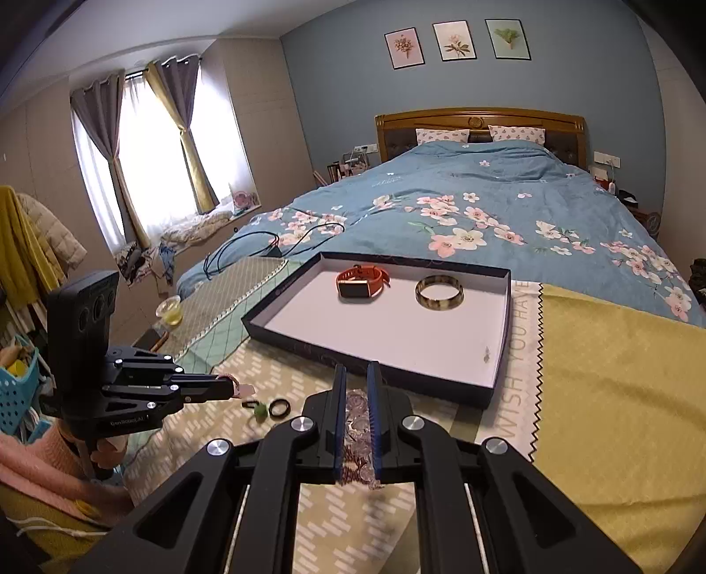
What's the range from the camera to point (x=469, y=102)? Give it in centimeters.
160.1 cm.

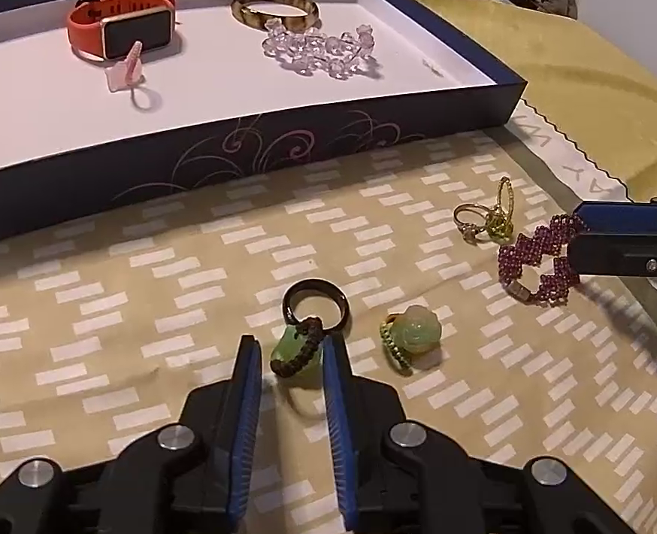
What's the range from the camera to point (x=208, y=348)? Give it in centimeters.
13.8 cm.

